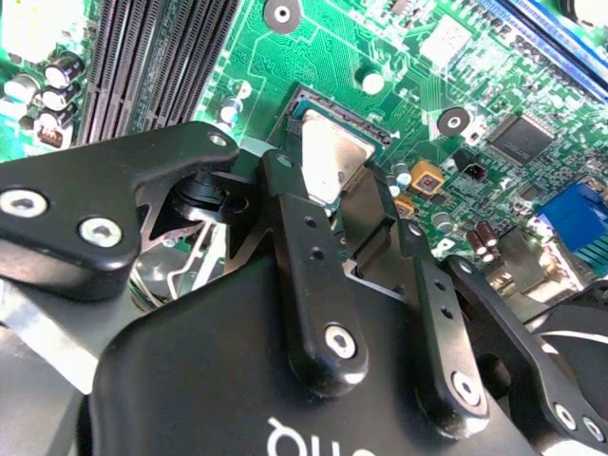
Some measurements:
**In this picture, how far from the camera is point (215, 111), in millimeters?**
144

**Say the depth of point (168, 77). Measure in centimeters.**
13.0

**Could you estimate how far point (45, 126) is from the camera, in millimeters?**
136

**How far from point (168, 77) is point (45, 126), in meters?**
0.050

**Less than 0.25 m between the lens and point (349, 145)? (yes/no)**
yes

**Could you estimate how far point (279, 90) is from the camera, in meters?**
0.139

